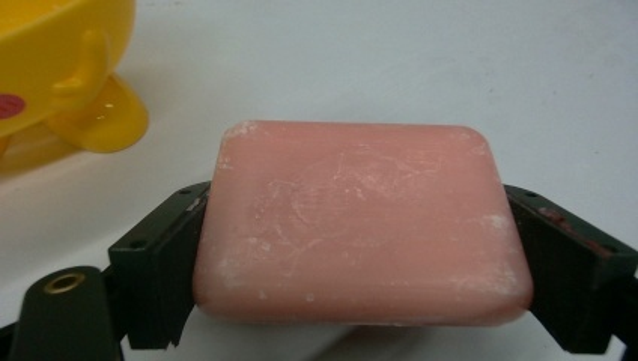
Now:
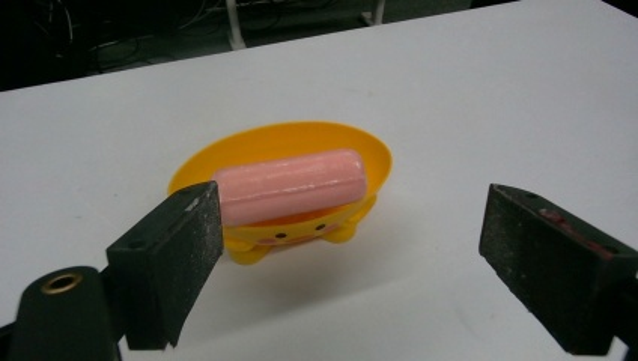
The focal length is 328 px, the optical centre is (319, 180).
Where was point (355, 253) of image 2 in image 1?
[144, 162]
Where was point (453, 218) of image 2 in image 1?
[313, 85]
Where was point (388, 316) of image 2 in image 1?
hidden
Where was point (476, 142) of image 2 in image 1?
out of view
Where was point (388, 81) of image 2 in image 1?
out of view
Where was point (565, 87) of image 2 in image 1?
out of view
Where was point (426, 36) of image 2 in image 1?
out of view
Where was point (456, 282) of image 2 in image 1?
hidden
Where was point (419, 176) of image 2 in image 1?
[262, 35]
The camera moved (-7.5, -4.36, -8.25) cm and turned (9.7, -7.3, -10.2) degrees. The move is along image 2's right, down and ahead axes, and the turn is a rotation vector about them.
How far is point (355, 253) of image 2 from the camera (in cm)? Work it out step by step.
In image 1: (144, 162)
Lens distortion: small
With the camera's turn undone = (144, 162) rotated by (-9.7, 7.3, 10.2) degrees = (195, 191)
Parallax in x = 195 − 355 = -160 px
Pixels from centre = 195 − 319 = -124 px
Depth = (focal length × move right − pixels from centre × move ahead) / parallax = (328 × (-7.5) − (-124) × (-8.25)) / (-160) = (-2460 − 1023) / (-160) = -3483 / (-160) = 21.8 cm
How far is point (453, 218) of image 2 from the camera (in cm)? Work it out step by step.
In image 1: (313, 85)
Lens distortion: small
With the camera's turn undone = (313, 85) rotated by (-9.7, 7.3, 10.2) degrees = (366, 146)
Parallax in x = 366 − 453 = -87 px
Pixels from centre = 366 − 319 = 47 px
Depth = (focal length × move right − pixels from centre × move ahead) / parallax = (328 × (-7.5) − 47 × (-8.25)) / (-87) = (-2460 − (-387.75)) / (-87) = -2072.25 / (-87) = 23.8 cm
